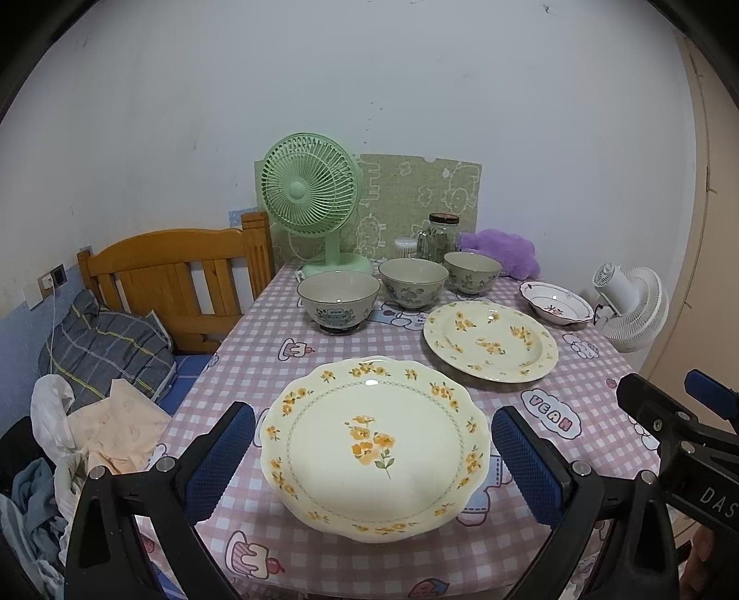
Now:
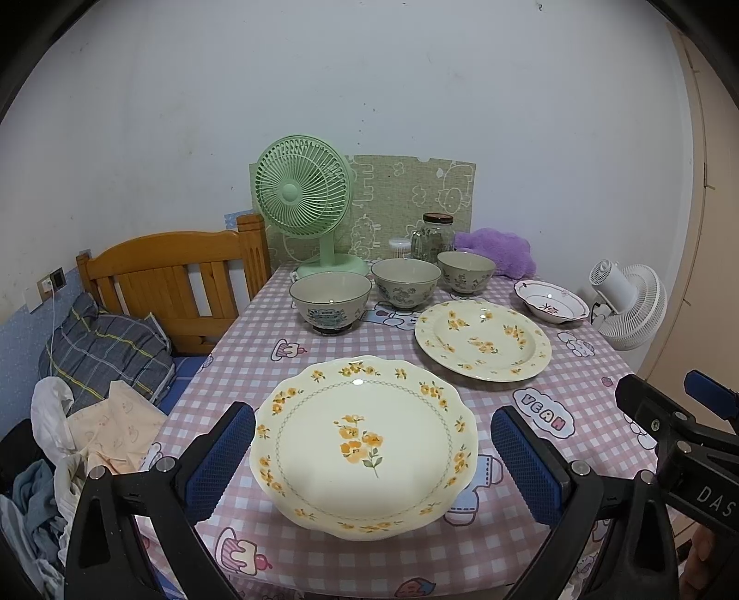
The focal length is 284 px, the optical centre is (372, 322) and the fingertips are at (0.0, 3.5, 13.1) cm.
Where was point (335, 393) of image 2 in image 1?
[345, 394]
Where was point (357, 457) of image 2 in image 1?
[369, 458]
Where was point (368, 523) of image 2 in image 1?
[383, 524]
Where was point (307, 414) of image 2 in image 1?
[317, 414]
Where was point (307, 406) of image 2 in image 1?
[317, 407]
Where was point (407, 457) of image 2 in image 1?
[420, 458]
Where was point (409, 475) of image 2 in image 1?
[422, 476]
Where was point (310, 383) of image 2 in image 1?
[320, 383]
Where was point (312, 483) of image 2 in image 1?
[324, 485]
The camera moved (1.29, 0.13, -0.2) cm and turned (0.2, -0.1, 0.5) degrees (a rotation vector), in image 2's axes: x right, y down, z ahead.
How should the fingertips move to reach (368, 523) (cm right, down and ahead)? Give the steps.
In image 1: (383, 524)
Lens distortion: too large to triangulate
Depth by eye ≈ 17.9 cm
Right of the camera ≈ -0.3 cm
Down from the camera ≈ 15.4 cm
Offset = (right, down, depth) − fingertips = (-0.3, 15.4, 17.9) − (0.0, 3.5, 13.1) = (-0.3, 11.9, 4.8) cm
Between the fingers? no
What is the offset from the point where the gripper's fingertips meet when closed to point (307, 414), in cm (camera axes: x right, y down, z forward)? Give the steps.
In image 1: (317, 414)
Lens distortion: too large to triangulate
Depth by eye ≈ 28.9 cm
Right of the camera ≈ -7.0 cm
Down from the camera ≈ 9.8 cm
Offset = (right, down, depth) − fingertips = (-7.0, 9.8, 28.9) − (0.0, 3.5, 13.1) = (-7.0, 6.3, 15.8) cm
Between the fingers? no
